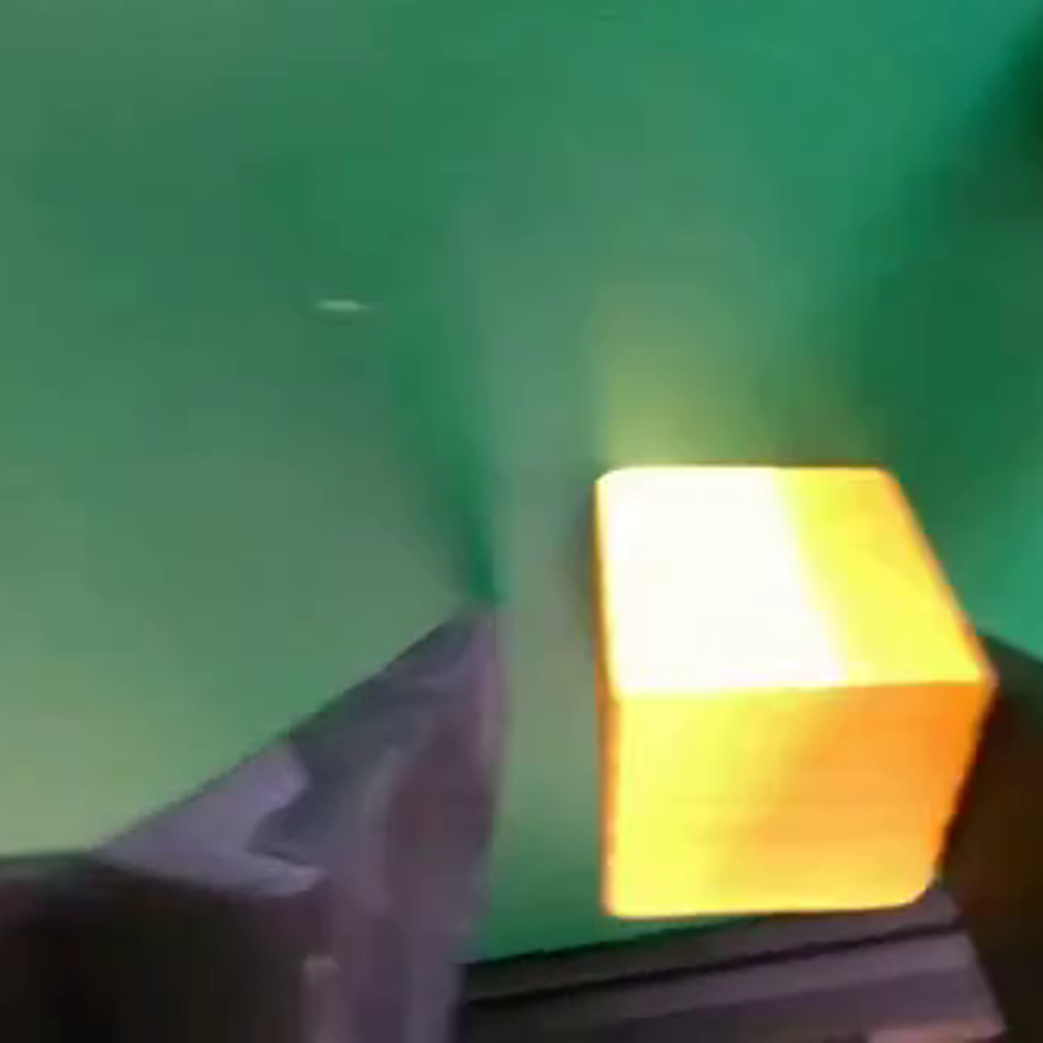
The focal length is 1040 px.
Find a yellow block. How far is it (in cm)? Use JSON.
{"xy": [796, 675], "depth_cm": 8.2}
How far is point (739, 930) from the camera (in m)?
0.150
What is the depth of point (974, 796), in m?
0.087
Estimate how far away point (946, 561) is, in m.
0.116
